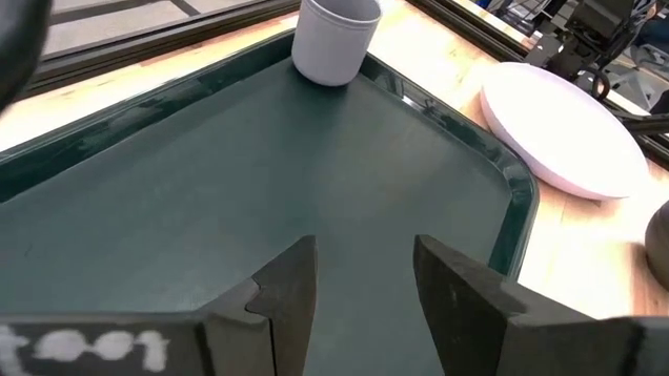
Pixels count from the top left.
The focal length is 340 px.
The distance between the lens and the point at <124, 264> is 23.2 cm.
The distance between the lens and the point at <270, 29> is 45.9 cm.
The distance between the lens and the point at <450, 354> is 8.0 cm.
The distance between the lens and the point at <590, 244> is 38.8 cm.
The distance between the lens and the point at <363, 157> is 36.1 cm.
